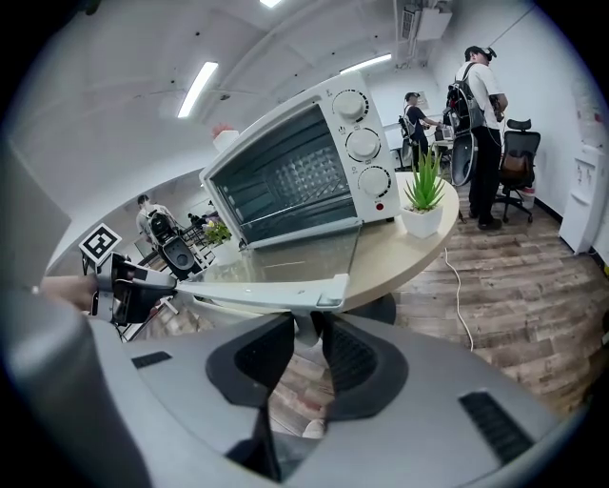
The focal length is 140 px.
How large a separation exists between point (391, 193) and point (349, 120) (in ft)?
0.440

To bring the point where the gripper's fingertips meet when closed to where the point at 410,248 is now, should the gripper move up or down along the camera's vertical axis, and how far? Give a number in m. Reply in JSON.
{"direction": "up", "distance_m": 0.044}

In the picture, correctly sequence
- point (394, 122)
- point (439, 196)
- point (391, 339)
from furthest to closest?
point (394, 122), point (439, 196), point (391, 339)

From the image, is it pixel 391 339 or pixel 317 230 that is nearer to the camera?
pixel 391 339

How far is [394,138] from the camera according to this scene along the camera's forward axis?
3.362m

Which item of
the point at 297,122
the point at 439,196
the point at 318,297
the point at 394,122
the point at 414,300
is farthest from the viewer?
the point at 394,122

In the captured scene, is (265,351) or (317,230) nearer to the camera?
(265,351)

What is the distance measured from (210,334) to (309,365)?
0.930 metres

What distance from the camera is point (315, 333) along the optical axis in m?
0.100

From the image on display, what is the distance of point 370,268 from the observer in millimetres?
190

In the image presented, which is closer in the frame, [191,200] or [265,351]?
[265,351]

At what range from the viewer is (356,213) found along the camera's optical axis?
10.51 inches

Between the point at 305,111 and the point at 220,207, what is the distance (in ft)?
1.016

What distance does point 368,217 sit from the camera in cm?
25.3

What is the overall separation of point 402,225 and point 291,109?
0.929ft

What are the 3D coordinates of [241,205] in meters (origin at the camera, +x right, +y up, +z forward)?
(-0.203, 0.111, 0.402)

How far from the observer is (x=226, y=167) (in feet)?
0.979

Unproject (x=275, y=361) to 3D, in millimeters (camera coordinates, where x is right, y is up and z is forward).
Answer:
(-22, -79, 78)

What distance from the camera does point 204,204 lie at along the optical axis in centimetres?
385.8

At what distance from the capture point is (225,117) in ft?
9.703

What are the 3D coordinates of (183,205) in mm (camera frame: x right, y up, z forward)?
(-3648, 1073, 3341)

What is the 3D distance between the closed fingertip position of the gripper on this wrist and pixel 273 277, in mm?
157

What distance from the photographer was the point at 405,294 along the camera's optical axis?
2.770 feet

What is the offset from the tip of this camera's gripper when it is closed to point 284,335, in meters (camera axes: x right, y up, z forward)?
(-0.009, -0.011, -0.019)

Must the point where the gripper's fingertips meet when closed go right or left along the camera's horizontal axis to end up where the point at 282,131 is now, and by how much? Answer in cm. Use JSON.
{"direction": "left", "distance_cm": 4.4}

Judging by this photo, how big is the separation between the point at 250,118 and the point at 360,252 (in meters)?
5.318

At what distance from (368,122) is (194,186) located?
16.686 feet
